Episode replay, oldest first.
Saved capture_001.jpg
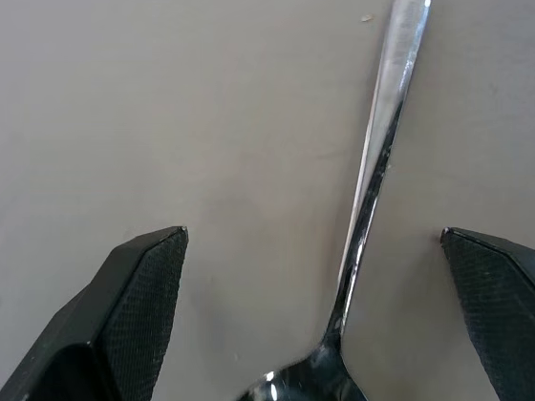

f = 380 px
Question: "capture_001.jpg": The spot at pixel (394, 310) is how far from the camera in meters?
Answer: 0.096 metres

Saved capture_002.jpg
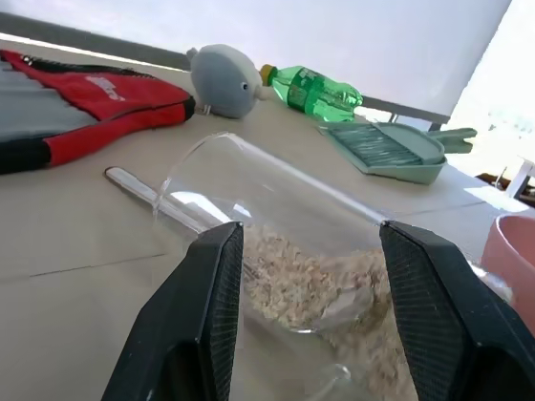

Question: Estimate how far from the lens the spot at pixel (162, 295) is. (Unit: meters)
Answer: 0.068 metres

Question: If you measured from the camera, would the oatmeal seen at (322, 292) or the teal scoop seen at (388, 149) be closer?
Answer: The oatmeal

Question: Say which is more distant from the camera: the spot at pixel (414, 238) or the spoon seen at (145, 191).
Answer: The spoon seen at (145, 191)

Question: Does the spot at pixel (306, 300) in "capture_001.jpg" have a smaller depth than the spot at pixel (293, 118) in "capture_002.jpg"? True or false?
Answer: True

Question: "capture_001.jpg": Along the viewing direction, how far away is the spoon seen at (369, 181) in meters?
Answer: 0.107 metres

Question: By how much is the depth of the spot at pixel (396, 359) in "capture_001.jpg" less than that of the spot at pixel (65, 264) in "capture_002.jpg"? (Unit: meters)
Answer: 0.064 metres

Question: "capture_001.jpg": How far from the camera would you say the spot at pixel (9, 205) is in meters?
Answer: 0.131 metres

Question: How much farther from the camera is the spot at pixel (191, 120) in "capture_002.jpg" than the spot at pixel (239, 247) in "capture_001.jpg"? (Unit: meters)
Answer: 0.262 metres

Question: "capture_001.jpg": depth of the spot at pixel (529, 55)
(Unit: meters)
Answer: 0.110 metres

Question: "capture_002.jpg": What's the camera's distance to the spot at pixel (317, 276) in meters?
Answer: 0.142 metres

